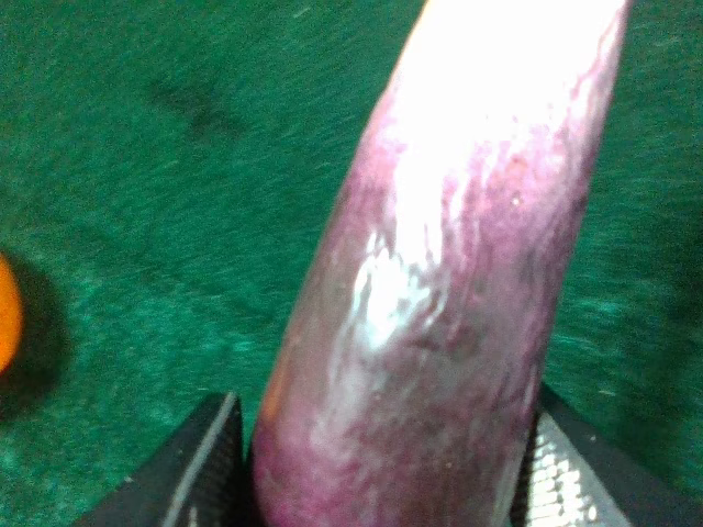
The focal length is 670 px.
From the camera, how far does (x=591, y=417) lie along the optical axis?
246mm

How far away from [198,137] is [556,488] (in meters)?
0.21

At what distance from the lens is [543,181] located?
3.53 inches

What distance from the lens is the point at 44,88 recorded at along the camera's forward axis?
0.28m

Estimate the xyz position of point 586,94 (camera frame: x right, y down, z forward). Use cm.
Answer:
(3.1, -2.3, 9.1)

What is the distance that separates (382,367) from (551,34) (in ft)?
0.16

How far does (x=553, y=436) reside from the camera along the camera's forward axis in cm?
9.8

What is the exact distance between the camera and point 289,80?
26.7 cm

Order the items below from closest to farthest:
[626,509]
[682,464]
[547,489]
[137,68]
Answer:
[626,509] < [547,489] < [682,464] < [137,68]

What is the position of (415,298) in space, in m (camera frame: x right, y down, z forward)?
(0.008, 0.004, 0.087)

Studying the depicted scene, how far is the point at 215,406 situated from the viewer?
0.358 ft

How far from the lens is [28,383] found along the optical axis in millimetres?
282

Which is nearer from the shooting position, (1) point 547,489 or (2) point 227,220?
(1) point 547,489

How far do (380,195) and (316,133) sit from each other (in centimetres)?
18.1

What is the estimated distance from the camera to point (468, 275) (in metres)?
0.09

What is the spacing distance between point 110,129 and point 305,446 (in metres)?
0.23

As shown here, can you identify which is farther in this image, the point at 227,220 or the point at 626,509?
the point at 227,220

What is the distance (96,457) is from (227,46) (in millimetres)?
174

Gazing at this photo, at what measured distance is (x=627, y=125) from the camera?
0.24 m

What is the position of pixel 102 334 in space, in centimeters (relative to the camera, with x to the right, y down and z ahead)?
(-10.3, 2.9, 27.7)

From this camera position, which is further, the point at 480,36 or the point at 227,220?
the point at 227,220

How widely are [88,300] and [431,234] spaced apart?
0.745ft

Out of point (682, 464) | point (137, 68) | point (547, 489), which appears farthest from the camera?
point (137, 68)
